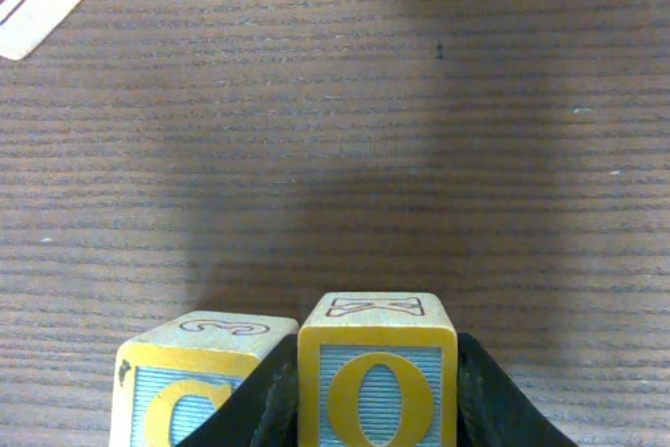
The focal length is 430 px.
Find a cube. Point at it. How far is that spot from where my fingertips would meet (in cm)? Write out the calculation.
Where the fingertips would meet: at (365, 361), depth ≈ 9.5 cm
Cube: at (376, 336), depth ≈ 7.8 cm
Ahead = object depth − fingertip depth = 7.8 − 9.5 = -1.7 cm
Right of the fingertips ≈ 0.2 cm
Down from the fingertips ≈ -1.1 cm
Total distance = √(ahead² + right² + down²) = √((-1.7)² + 0.2² + (-1.1)²) = 2.0 cm
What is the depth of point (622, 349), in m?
0.105
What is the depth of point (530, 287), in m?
0.107
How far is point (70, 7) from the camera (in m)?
0.116
